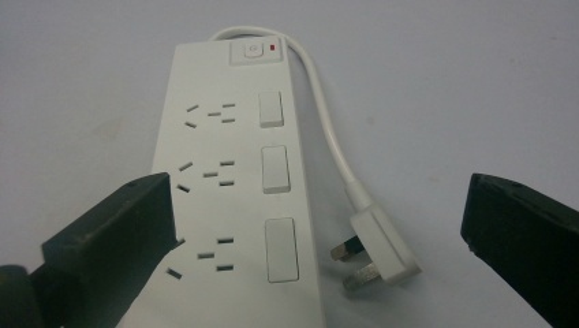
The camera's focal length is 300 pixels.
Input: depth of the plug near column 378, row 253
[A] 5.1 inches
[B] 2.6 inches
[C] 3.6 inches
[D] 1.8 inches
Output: [A] 5.1 inches
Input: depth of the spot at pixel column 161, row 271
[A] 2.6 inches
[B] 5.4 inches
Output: [B] 5.4 inches
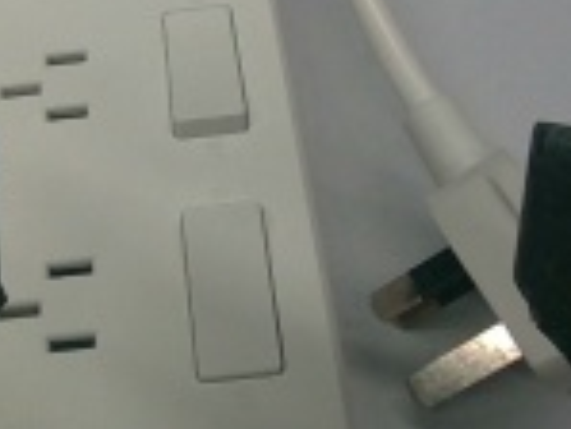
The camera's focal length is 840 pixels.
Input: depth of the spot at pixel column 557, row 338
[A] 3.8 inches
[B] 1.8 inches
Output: [A] 3.8 inches
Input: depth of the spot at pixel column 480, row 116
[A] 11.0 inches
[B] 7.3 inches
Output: [B] 7.3 inches
